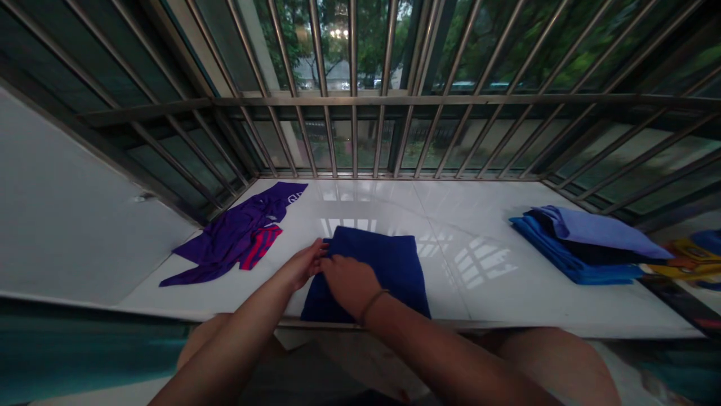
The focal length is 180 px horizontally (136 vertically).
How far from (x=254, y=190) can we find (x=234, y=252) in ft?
1.337

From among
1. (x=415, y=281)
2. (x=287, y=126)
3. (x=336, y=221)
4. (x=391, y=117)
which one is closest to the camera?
(x=415, y=281)

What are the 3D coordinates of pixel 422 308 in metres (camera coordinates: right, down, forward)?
(0.149, 0.326, 0.389)

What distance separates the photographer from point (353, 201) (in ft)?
3.461

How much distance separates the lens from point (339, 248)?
47.6cm

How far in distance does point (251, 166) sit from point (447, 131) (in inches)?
36.63

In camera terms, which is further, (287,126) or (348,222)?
(287,126)

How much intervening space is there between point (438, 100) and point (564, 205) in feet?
2.547

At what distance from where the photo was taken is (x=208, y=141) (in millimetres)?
623

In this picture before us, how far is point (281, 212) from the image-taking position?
2.161 feet

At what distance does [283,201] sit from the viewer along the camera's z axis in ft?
2.367

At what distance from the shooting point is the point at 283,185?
83.3 centimetres

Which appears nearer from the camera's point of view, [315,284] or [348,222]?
[315,284]

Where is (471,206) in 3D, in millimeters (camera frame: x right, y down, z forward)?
(667, 72, 1007)

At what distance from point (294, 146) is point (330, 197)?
1.698 meters

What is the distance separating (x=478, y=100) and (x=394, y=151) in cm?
36.4

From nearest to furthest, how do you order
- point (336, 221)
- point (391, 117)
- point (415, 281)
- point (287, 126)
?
point (415, 281) < point (391, 117) < point (336, 221) < point (287, 126)

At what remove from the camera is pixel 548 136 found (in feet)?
2.311

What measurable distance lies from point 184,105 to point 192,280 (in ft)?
2.158

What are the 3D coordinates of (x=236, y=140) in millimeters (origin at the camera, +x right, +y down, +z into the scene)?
(-510, -322, 748)

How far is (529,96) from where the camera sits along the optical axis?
0.560 meters

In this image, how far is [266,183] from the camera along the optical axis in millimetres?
867

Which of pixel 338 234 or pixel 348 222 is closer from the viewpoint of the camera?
pixel 338 234
